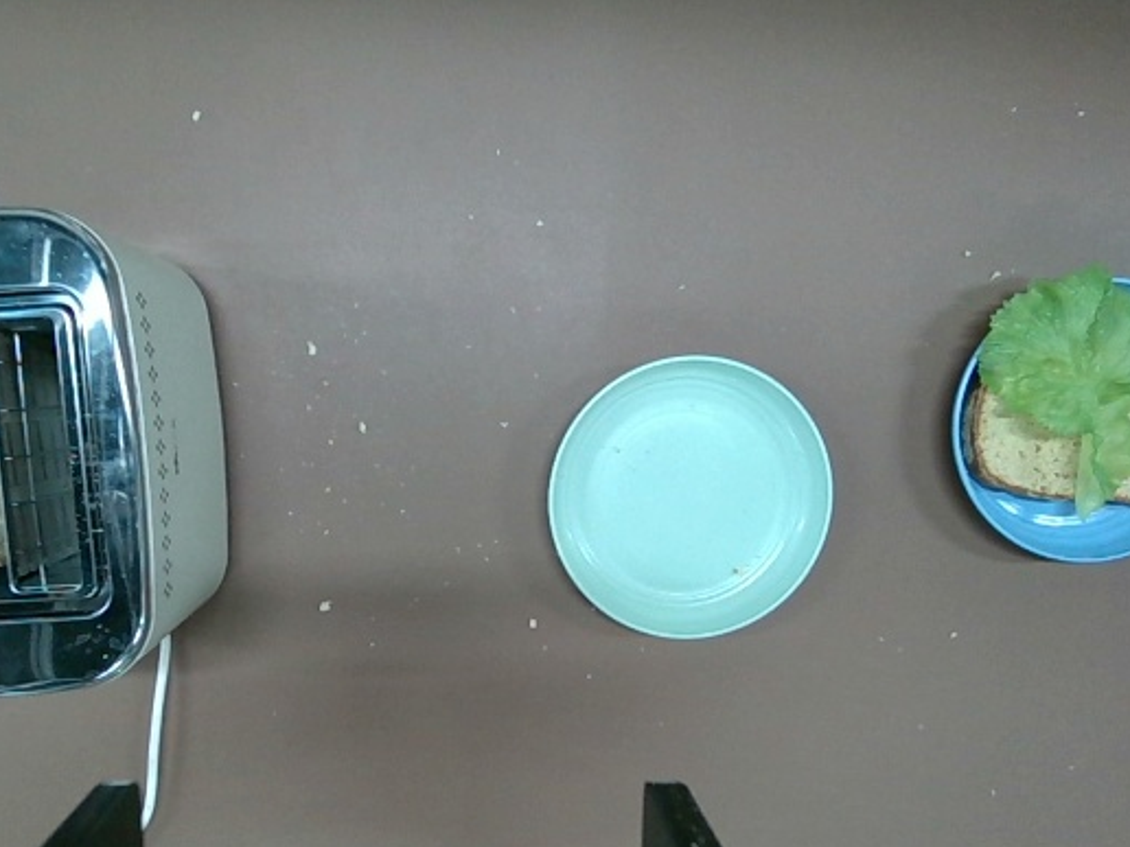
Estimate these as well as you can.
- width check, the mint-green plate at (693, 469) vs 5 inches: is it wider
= Yes
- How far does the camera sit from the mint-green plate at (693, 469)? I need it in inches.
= 23.6
